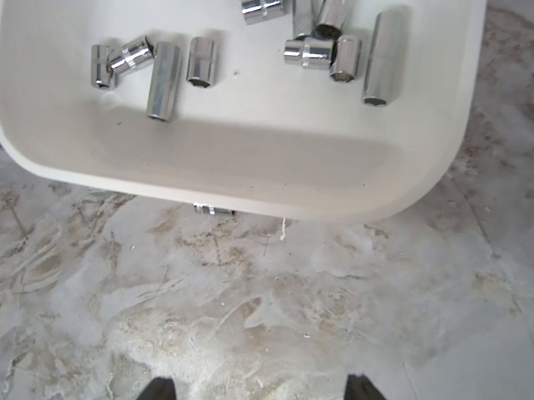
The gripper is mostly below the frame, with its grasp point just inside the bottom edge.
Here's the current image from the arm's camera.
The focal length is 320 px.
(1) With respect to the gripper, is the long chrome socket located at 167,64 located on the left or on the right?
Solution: left
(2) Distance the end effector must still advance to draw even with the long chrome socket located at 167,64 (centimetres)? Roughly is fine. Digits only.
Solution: 17
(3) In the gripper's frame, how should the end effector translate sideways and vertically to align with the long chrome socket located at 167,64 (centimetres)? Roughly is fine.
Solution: left: 6 and up: 7
